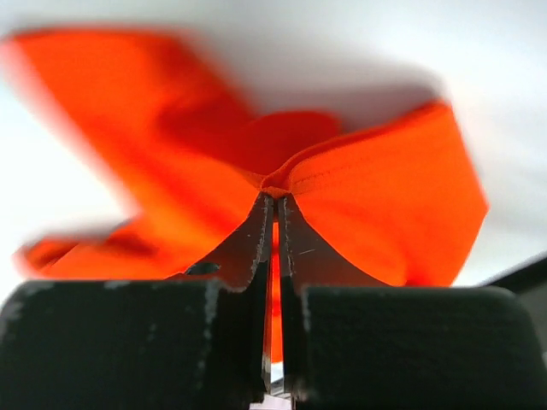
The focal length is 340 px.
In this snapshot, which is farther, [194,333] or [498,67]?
[498,67]

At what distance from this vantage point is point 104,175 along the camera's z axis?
0.238m

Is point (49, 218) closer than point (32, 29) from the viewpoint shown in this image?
No

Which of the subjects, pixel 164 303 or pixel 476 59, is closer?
pixel 164 303

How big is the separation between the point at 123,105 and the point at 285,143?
0.329ft

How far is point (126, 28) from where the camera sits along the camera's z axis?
17.3 cm

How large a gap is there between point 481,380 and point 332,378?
15 mm

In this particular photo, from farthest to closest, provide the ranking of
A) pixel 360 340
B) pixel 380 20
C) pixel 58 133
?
pixel 58 133, pixel 380 20, pixel 360 340

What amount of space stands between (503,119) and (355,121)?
7.8 cm

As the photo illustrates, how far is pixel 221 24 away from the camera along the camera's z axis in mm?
171

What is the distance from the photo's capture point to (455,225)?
22.3cm

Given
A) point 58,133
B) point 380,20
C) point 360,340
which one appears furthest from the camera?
point 58,133

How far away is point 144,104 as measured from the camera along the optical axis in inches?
7.94

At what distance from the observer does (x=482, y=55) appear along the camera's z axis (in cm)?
15.8

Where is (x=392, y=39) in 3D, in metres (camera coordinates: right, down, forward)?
(0.062, -0.080, 0.161)

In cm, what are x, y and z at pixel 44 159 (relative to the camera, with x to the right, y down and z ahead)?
(-15.7, -3.2, 23.8)

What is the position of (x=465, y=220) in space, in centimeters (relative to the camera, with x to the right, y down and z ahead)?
(13.4, 1.1, 22.0)

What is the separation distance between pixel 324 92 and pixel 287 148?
0.124ft

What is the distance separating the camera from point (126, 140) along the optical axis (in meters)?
0.216

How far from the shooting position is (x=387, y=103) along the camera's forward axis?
18.1cm

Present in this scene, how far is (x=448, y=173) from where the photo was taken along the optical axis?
0.197m

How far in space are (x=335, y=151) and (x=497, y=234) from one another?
135 mm

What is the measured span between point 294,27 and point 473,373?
170 millimetres
